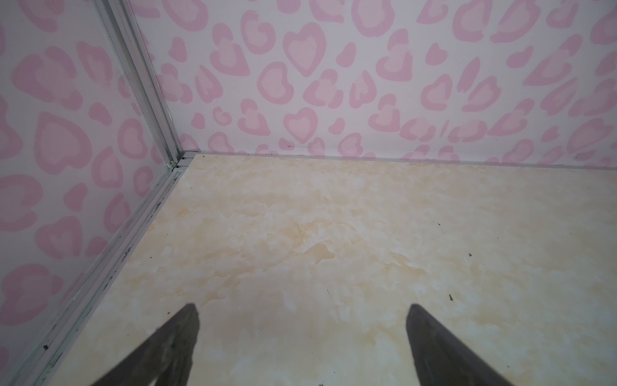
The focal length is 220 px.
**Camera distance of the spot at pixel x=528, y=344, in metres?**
0.236 m

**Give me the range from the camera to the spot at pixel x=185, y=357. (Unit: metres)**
0.084 m

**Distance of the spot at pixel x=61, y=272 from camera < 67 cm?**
yes

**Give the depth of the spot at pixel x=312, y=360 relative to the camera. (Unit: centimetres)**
22.2 cm

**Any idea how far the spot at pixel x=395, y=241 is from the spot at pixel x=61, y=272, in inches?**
18.6 in

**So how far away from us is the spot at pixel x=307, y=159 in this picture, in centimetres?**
46.8 cm

